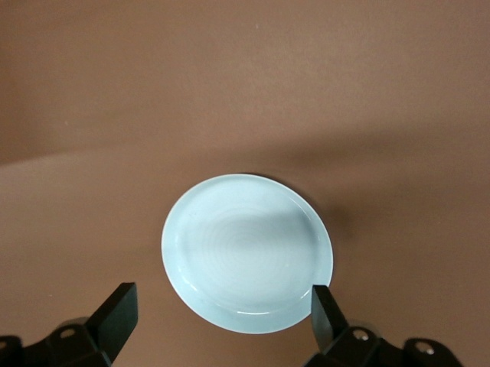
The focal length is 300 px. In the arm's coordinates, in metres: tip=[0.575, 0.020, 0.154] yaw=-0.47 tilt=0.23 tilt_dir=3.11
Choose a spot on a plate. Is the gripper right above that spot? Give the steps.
Plate: at (247, 248)
Where the gripper would land: (265, 210)
Error right in the picture ≈ -0.021 m
Error up in the picture ≈ -0.044 m
Picture right, in the arm's axes = (cos(yaw), sin(yaw)) = (cos(-0.47), sin(-0.47)) = (0.892, -0.453)
Picture up, in the arm's axes = (-sin(yaw), cos(yaw)) = (0.453, 0.892)
Move = error right × picture right + error up × picture up = -0.021 × (0.892, -0.453) + (-0.044) × (0.453, 0.892) = (-0.039, -0.030) m
New position = tip + move = (0.575, 0.020) + (-0.039, -0.030) = (0.536, -0.010) m
Length of the move = √((-0.039)² + (-0.030)²) = 0.049 m
Lined up (within 0.02 m)? 0.049 ≥ 0.02, so no
